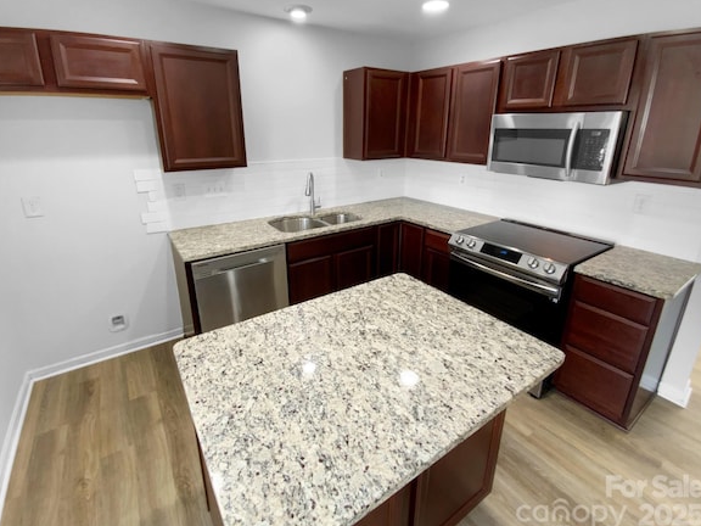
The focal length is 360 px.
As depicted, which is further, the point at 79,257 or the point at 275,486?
the point at 79,257

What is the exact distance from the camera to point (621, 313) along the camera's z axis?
2028 millimetres

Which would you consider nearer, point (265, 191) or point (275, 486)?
point (275, 486)

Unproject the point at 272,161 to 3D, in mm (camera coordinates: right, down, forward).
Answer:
(-683, -882, 3077)

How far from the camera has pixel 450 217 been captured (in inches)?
126

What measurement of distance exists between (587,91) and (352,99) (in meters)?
1.81

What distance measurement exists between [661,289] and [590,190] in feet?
3.09

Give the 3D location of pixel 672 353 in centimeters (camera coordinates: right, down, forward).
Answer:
(206, 58, 237)

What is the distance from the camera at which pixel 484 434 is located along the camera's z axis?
144 centimetres

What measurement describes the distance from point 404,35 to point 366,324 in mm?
3048

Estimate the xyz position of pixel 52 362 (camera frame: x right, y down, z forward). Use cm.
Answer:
(-215, 71, 255)

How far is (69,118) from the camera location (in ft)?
7.26

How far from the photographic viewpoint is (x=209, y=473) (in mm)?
849

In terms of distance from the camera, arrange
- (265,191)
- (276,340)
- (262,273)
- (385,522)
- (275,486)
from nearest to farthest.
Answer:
(275,486)
(385,522)
(276,340)
(262,273)
(265,191)

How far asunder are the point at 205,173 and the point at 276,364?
2.06 metres

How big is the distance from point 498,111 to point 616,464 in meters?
2.33

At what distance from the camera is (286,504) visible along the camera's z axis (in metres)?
0.77

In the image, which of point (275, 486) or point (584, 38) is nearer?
point (275, 486)

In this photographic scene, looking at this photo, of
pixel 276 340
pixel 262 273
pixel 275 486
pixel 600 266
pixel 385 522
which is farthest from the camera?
pixel 262 273

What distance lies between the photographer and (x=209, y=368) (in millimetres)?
1212

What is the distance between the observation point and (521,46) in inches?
110

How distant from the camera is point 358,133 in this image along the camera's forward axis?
323 cm

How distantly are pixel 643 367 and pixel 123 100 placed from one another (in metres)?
3.55
